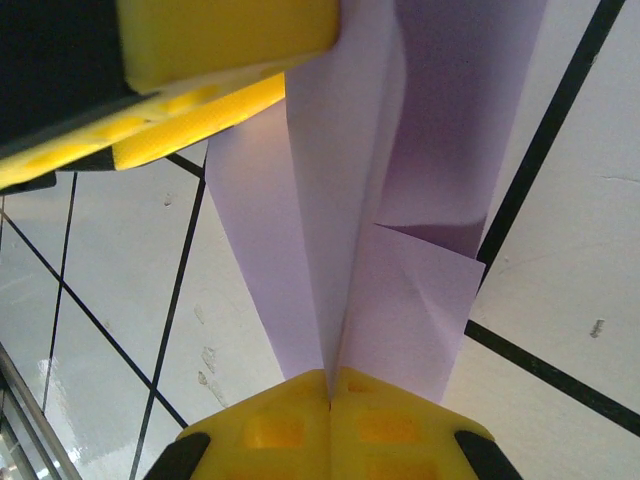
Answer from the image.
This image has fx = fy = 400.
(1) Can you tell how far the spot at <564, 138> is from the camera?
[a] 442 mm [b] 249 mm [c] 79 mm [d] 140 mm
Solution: c
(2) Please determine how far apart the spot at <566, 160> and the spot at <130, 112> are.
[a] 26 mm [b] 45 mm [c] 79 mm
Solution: c
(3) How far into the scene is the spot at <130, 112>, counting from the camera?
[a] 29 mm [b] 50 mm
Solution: b
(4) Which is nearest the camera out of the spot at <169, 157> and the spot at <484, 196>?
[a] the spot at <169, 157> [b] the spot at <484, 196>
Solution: b
